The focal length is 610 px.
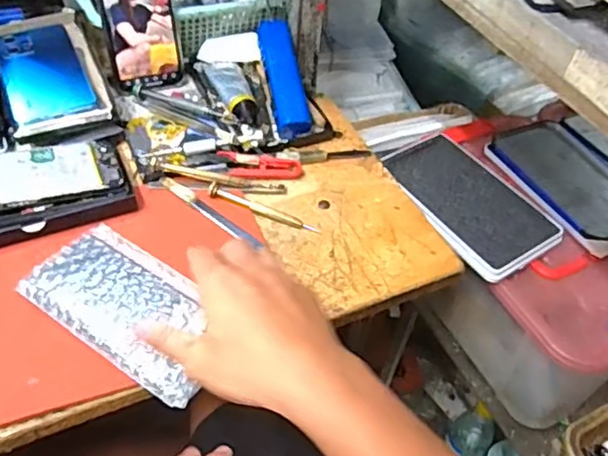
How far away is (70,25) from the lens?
674 mm

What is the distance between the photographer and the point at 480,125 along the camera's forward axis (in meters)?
0.722

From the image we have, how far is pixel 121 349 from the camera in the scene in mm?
445

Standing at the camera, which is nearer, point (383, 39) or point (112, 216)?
point (112, 216)

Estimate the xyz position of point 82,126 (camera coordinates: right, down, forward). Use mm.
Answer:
(-215, -98, 591)

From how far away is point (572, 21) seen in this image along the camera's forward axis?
0.387 m

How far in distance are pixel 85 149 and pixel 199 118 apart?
0.393 feet

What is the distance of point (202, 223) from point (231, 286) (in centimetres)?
19.0

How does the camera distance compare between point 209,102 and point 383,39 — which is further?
point 383,39

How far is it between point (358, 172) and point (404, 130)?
19.4 centimetres

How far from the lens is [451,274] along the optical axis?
0.532 metres

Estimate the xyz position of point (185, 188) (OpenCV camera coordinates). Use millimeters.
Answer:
(-111, -37, 566)

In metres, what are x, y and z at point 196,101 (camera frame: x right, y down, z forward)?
(-0.115, -0.136, 0.651)

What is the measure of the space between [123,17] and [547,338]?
518 mm

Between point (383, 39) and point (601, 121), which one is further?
point (383, 39)

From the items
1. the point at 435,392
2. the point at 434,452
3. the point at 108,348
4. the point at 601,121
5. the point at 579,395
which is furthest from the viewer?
the point at 435,392

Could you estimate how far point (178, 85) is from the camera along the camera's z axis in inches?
26.81

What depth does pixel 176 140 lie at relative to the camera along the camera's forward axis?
0.618 m

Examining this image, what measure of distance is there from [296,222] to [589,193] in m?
0.313

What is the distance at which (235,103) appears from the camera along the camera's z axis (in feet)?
2.075

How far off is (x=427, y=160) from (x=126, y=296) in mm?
352

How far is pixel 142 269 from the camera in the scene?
49.7 centimetres

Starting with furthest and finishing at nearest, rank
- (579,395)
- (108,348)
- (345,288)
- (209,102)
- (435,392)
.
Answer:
(435,392), (209,102), (579,395), (345,288), (108,348)
